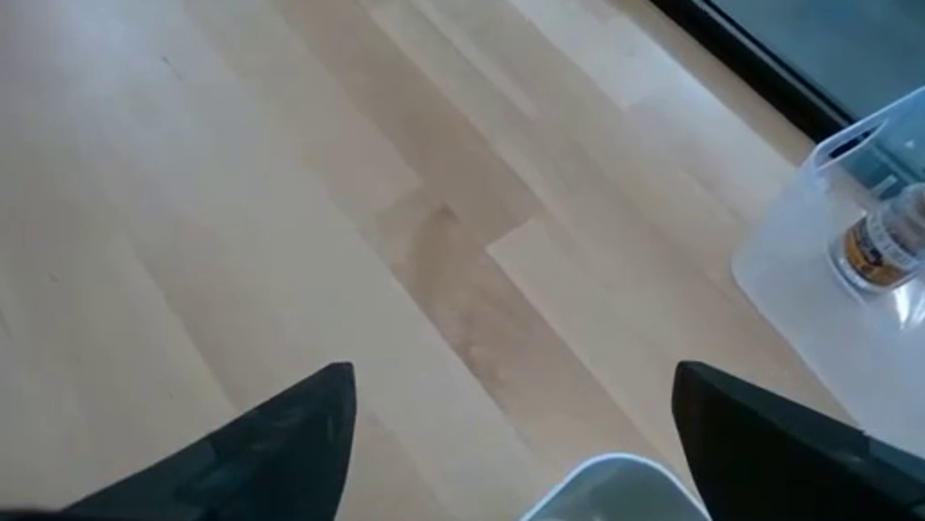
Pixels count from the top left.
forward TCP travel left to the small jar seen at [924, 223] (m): 0.184
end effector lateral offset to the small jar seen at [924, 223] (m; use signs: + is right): +0.215
